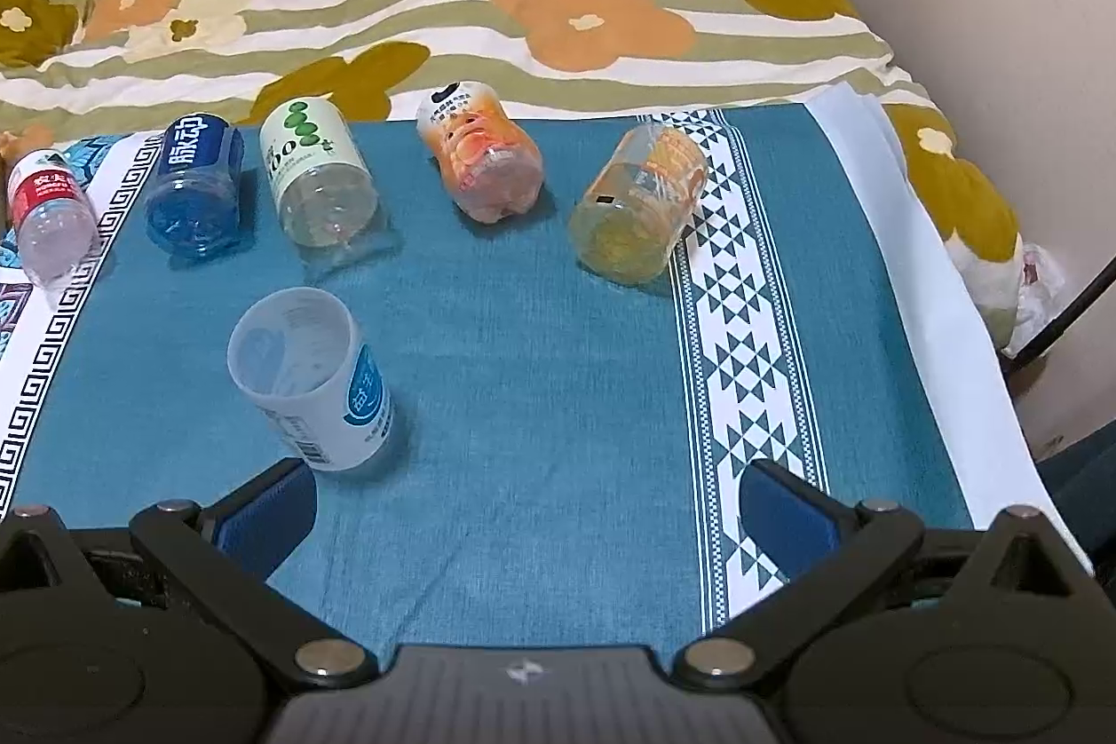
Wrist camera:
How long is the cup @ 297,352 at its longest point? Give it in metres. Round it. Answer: ~0.09 m
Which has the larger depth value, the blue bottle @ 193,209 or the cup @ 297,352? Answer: the blue bottle
